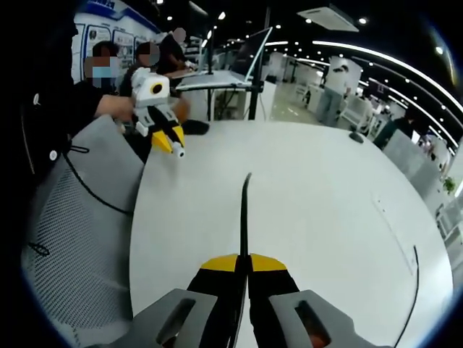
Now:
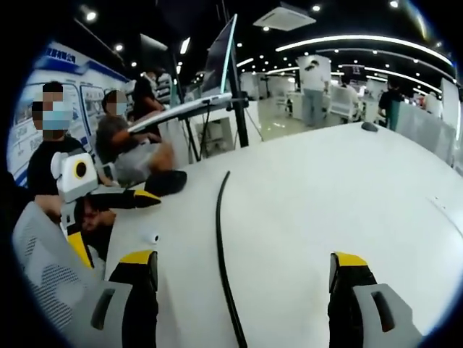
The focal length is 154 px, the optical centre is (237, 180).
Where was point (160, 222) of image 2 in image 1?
[187, 149]
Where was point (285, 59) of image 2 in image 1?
[319, 52]
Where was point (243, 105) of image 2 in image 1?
[258, 90]
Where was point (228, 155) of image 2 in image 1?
[237, 122]
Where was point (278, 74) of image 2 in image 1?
[309, 64]
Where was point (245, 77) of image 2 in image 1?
[275, 56]
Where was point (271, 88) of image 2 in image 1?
[297, 74]
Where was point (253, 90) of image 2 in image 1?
[279, 71]
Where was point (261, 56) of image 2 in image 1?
[296, 43]
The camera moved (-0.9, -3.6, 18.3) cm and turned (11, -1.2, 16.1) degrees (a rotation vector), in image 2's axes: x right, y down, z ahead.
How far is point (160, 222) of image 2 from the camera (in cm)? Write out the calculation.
In image 1: (187, 149)
Lens distortion: too large to triangulate
Depth ≈ 21.3 cm
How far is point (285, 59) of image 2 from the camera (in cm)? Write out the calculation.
In image 1: (319, 52)
Lens distortion: too large to triangulate
Depth ≈ 368.9 cm
